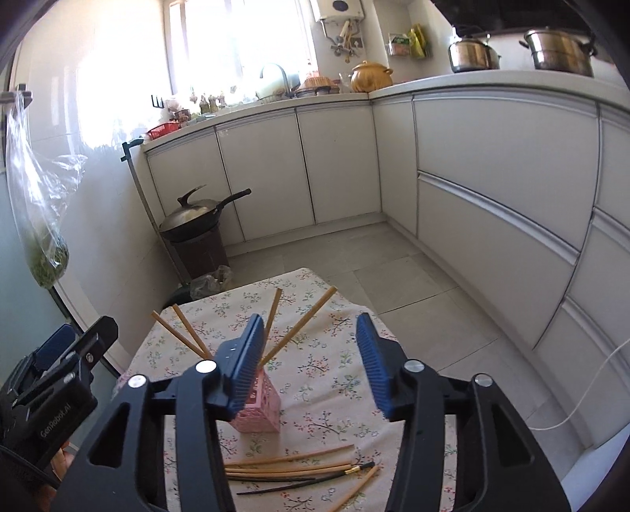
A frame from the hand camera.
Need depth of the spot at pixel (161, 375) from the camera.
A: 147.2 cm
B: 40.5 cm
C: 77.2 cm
B
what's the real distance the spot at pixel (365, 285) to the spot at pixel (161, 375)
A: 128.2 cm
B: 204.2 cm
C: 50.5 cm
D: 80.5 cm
D
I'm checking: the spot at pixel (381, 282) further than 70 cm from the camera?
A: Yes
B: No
A
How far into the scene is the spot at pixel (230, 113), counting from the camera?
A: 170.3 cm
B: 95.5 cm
B
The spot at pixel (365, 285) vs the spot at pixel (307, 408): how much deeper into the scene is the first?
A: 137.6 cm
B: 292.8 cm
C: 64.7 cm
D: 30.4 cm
C
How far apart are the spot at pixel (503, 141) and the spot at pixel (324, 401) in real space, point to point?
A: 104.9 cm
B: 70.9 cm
B
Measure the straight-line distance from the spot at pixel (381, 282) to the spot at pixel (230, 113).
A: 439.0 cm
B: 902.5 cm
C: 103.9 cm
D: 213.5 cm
C
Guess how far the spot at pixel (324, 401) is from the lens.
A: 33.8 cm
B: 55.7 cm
A
